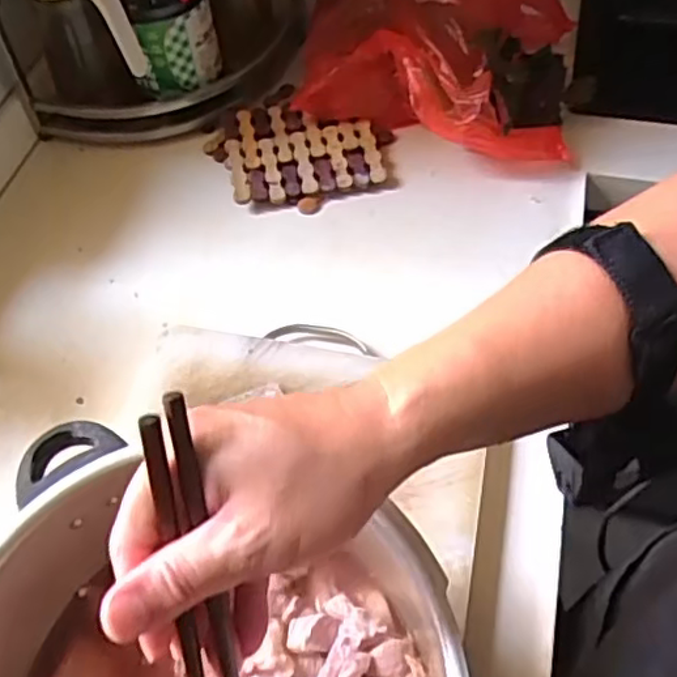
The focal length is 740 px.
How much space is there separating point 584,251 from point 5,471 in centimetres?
46.1

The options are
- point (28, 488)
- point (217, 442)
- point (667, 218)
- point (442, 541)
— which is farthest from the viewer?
point (442, 541)

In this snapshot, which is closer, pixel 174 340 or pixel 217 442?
pixel 217 442

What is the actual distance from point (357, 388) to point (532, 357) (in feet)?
0.23

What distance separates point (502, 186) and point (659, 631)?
48.2 centimetres

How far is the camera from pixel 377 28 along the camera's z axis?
740 millimetres

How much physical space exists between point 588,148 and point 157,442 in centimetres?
61.6

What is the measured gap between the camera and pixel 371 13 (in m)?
0.73

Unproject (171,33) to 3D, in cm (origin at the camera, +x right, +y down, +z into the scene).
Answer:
(-16.4, -30.0, 70.3)

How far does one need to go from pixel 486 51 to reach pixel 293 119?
213mm

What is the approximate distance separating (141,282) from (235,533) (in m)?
0.45

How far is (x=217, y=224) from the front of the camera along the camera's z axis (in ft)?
2.36

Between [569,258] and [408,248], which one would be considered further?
[408,248]

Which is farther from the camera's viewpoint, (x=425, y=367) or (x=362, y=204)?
(x=362, y=204)

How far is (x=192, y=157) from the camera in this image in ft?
2.53

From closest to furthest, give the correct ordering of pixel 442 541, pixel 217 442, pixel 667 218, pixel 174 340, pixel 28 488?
pixel 217 442, pixel 667 218, pixel 28 488, pixel 442 541, pixel 174 340

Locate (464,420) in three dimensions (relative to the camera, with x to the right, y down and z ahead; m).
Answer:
(0.049, 0.032, 0.297)

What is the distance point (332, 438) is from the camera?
279 millimetres

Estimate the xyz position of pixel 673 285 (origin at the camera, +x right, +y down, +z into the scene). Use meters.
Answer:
(0.135, -0.022, 0.308)

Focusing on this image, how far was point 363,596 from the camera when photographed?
0.43 m

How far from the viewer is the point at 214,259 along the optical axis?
0.70 metres

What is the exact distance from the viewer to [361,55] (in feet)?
2.38

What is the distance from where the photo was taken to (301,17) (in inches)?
32.45
